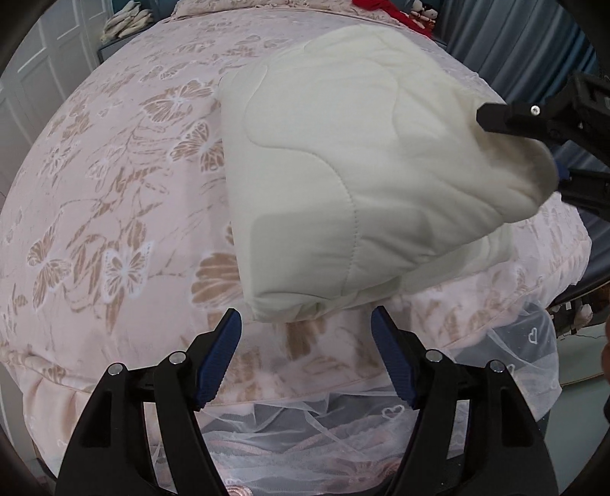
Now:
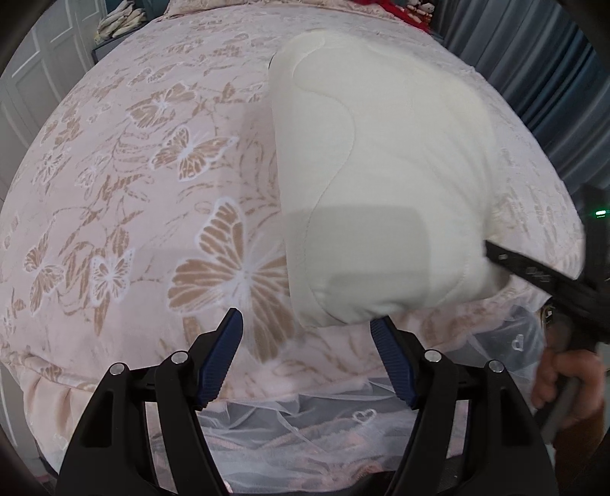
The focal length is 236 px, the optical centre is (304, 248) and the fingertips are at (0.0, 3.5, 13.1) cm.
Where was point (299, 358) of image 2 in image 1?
[331, 354]
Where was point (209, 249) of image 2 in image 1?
[237, 242]
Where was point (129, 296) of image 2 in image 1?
[146, 291]
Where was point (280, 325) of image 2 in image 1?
[312, 319]
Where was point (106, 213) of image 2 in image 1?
[120, 204]
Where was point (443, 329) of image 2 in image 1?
[465, 323]
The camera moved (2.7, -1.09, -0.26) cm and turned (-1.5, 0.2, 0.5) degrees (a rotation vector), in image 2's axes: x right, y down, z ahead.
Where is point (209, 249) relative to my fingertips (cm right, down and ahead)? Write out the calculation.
In image 1: (237, 242)
Lens distortion: too large to triangulate
Estimated depth ≈ 20.9 cm
Right of the camera ≈ -8.9 cm
Down from the camera ≈ 0.1 cm
From the fingertips = (right, down, depth) − fingertips = (-8.9, 0.1, 20.9) − (0.0, 3.5, 13.1) = (-8.9, -3.4, 7.8) cm
Between the fingers? no
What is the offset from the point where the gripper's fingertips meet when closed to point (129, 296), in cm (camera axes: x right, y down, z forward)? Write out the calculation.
In image 1: (146, 291)
Lens distortion: too large to triangulate
Estimated depth ≈ 18.0 cm
Right of the camera ≈ -17.2 cm
Down from the camera ≈ 4.8 cm
From the fingertips = (right, down, depth) − fingertips = (-17.2, 4.8, 18.0) − (0.0, 3.5, 13.1) = (-17.2, 1.3, 4.9) cm
Between the fingers? no
